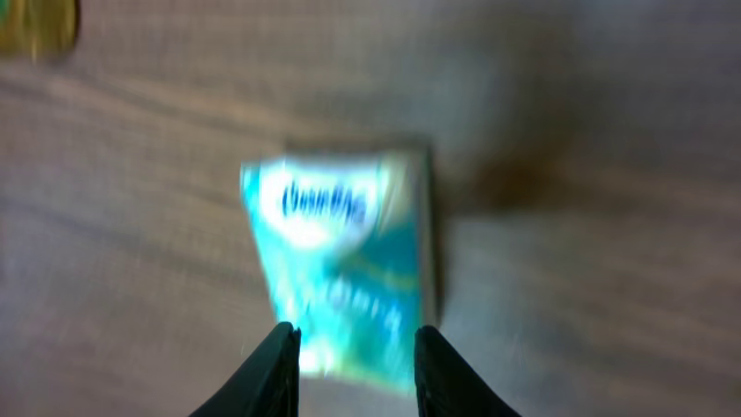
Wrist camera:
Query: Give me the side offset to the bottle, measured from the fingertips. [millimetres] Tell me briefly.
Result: 122 millimeters left or so.
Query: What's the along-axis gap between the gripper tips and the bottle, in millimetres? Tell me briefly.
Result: Around 81 millimeters to go.
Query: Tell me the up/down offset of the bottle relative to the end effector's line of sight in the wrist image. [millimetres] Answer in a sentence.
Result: Go 76 millimeters up.
